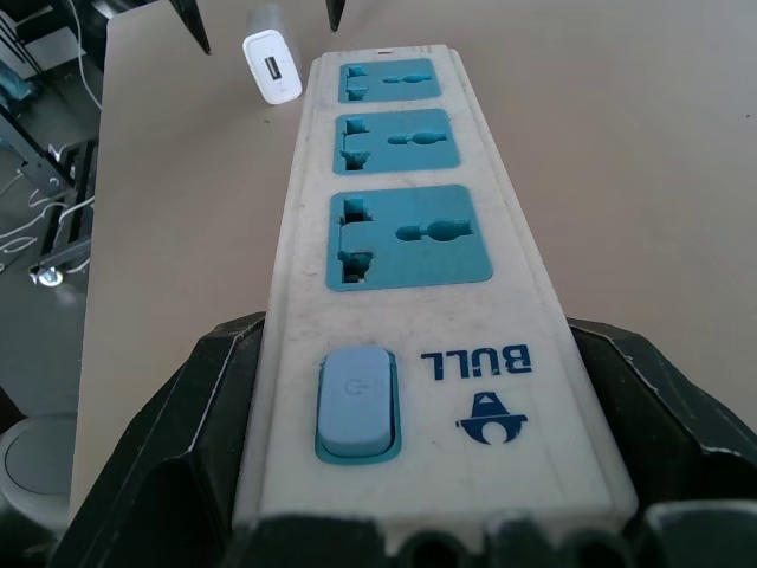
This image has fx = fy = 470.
(1) The blue switch — real length?
Solution: Approximately 1.7 centimeters
(2) What does the blue switch measure across?
Solution: Approximately 1.2 centimeters
